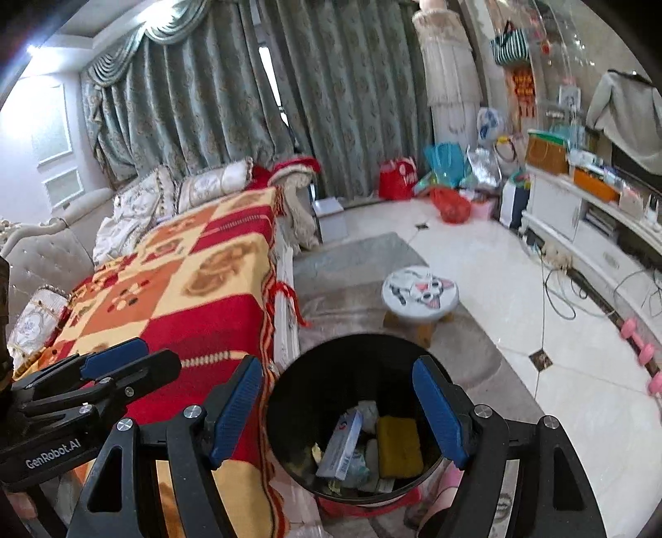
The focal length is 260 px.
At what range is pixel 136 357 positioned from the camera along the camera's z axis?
5.67 inches

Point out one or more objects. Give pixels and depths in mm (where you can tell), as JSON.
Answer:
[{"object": "black round trash bin", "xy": [290, 397], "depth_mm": 290}, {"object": "white TV cabinet", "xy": [579, 232]}, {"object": "yellow sponge", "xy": [399, 445], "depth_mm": 312}, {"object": "small round stool", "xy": [420, 296], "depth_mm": 797}]

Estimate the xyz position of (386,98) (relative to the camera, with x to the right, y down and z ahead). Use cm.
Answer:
(45.7, -166.8, 167.3)

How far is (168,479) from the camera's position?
0.560 feet

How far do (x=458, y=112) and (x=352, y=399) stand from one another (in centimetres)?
218.4

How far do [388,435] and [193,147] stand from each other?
2166 millimetres

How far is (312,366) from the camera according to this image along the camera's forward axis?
1.015 ft

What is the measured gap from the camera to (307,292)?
118.9cm

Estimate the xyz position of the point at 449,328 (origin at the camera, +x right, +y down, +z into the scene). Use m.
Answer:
(0.434, 0.126, 0.874)

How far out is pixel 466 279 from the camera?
42.25 inches

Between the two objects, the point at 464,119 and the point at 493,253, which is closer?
the point at 493,253

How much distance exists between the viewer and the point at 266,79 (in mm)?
1377

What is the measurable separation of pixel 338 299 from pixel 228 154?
143.7 centimetres

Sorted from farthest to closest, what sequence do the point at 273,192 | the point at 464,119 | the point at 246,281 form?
the point at 464,119 > the point at 273,192 > the point at 246,281

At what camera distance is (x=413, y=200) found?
6.322ft

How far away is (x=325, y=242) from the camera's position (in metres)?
1.564

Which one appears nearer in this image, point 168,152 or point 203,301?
point 203,301

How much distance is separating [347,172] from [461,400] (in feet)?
7.249
